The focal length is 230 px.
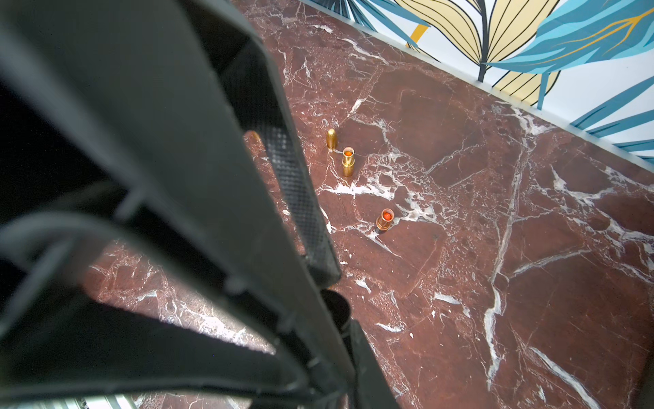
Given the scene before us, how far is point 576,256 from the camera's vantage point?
1.051 feet

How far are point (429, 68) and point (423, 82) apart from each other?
0.123 feet

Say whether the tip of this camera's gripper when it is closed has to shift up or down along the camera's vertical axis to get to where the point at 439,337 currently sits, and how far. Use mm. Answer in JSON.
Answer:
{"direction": "down", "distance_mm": 116}

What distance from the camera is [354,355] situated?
73mm

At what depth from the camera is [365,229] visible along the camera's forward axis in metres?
0.358

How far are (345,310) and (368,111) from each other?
1.322ft

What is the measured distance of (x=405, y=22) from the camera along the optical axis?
470 mm

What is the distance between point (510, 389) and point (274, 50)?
2.176 ft

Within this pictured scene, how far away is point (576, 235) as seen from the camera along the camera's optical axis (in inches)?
12.97

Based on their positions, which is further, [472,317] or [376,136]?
[376,136]

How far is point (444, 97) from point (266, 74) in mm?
461

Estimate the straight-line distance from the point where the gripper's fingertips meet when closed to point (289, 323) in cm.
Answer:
6.0

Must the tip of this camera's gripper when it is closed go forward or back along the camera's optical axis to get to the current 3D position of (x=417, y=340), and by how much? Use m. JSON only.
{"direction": "forward", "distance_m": 0.207}

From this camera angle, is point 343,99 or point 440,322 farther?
point 343,99

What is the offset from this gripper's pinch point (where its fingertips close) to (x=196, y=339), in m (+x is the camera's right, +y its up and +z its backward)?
(-0.029, 0.021, 0.043)

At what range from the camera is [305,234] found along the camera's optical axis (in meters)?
0.085

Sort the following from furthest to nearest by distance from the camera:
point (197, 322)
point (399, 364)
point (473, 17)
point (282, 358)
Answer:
point (473, 17)
point (197, 322)
point (399, 364)
point (282, 358)

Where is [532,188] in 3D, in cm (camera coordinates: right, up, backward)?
(33.0, 1.9, -35.8)

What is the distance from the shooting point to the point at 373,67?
0.468 metres

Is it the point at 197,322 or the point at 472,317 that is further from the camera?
the point at 197,322

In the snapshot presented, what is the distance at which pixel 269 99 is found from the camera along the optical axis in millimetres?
70

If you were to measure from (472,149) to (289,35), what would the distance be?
44.4 cm

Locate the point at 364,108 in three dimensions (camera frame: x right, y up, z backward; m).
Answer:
(0.083, 0.164, -0.435)

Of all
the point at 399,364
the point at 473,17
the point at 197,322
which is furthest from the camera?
the point at 473,17

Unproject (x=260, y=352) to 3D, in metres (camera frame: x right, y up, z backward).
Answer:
(-0.016, -0.038, -0.061)

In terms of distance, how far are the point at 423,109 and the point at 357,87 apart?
13.2 cm

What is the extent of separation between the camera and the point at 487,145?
38.8 cm
